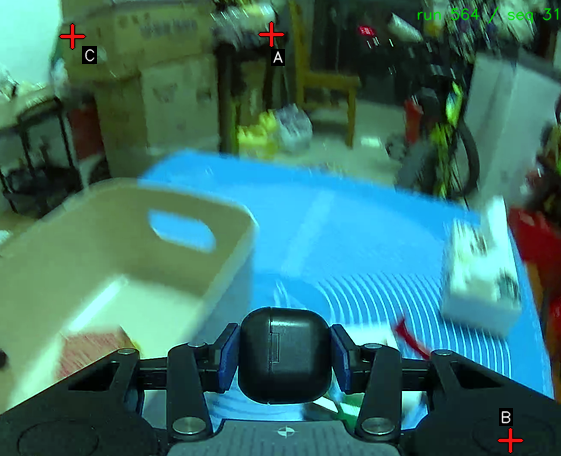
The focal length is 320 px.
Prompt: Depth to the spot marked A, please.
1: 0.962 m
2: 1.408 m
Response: 2

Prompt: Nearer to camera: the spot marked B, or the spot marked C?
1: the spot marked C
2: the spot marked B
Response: 2

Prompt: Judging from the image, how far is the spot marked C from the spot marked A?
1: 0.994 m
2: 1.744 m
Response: 1

